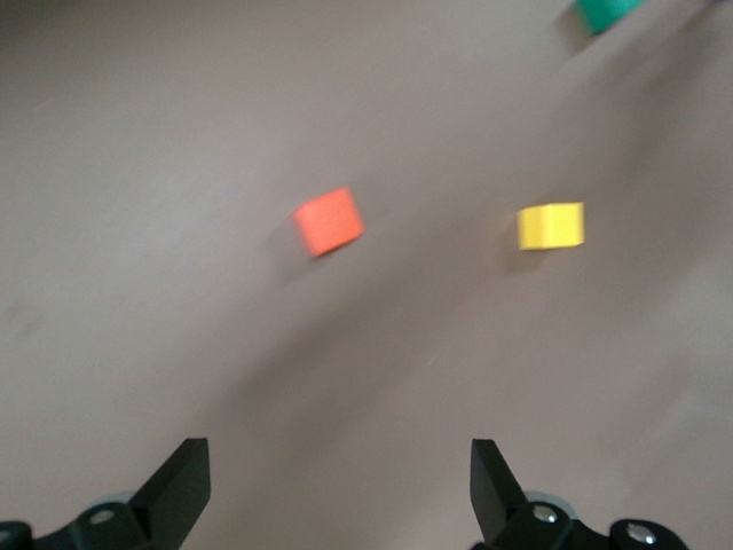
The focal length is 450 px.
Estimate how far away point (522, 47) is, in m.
0.542
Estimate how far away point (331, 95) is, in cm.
47.5
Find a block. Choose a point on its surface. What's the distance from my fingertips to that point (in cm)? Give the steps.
Where the fingertips would meet: at (342, 448), depth ≈ 16.4 cm
Block: at (329, 222), depth ≈ 44.1 cm
Forward = object depth - fingertip depth = 44.1 - 16.4 = 27.7 cm
Right of the fingertips ≈ -3.0 cm
Down from the fingertips ≈ -11.9 cm
Straight-line distance = √(forward² + right² + down²) = √(27.7² + (-3.0)² + (-11.9)²) = 30.3 cm
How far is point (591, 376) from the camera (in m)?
0.599
